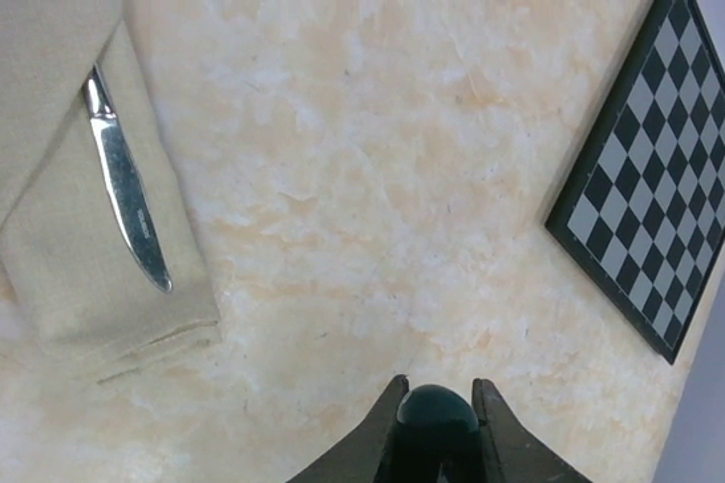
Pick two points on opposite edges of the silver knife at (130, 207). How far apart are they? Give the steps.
Physical span ~ 10.6 cm
Endpoints: (89, 76), (156, 287)
Apparent span = sqrt((156 - 89)**2 + (287 - 76)**2) = 221 px
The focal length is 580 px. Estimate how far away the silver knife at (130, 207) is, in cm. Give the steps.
Depth = focal length * physical span / apparent span = 580 * 10.6 / 221 = 27.8 cm
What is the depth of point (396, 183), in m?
0.42
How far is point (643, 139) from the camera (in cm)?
58.9
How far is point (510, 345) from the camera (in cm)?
54.2
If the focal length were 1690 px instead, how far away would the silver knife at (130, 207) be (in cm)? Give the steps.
Depth = focal length * physical span / apparent span = 1690 * 10.6 / 221 = 81.1 cm
